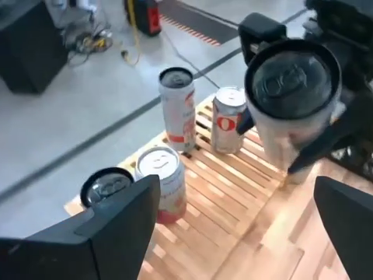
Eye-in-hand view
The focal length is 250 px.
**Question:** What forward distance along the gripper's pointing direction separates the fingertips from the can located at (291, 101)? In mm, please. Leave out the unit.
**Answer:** 70

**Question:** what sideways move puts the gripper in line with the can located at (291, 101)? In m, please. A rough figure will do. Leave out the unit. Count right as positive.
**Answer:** +0.04

